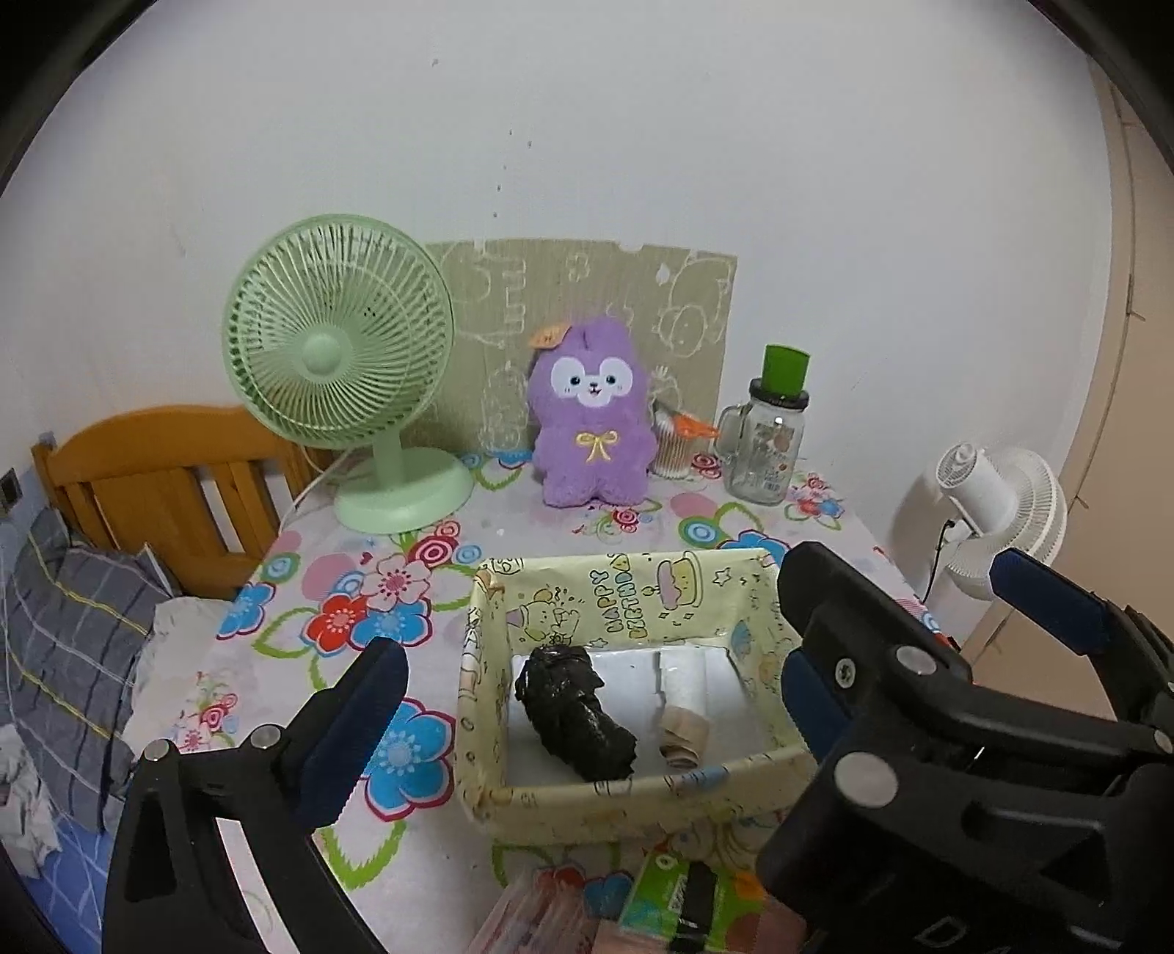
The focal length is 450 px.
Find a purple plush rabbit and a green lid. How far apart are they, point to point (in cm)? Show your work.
Purple plush rabbit: at (588, 389), depth ≈ 47.7 cm
Green lid: at (784, 365), depth ≈ 44.0 cm
Gap in the image plane ≈ 21.4 cm
Depth gap = 47.7 − 44.0 = 3.7 cm
Distance = √(gap in the image plane² + depth gap²) = √(21.4² + 3.7²) = 21.7 cm
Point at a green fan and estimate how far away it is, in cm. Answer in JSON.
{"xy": [340, 312], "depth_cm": 28.6}
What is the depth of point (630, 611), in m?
0.301
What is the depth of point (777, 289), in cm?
51.4
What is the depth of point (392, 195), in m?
0.404
